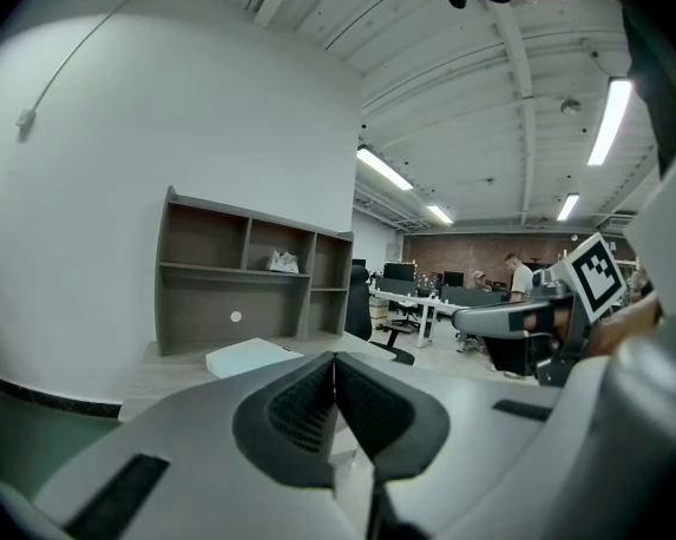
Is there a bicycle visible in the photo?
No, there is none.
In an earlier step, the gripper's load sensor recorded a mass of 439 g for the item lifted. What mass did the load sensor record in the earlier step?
439 g
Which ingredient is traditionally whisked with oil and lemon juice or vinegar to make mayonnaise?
Egg yolk
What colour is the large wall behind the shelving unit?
The wall behind the shelving unit is white.
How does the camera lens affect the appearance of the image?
The wide-angle lens visibly distorts the scene and darkens the corners of the image.
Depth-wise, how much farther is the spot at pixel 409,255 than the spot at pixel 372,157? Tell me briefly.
I'd say 3.59 m.
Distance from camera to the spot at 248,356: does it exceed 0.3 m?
Yes.
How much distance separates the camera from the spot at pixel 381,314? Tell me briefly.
Close to 3.41 m.
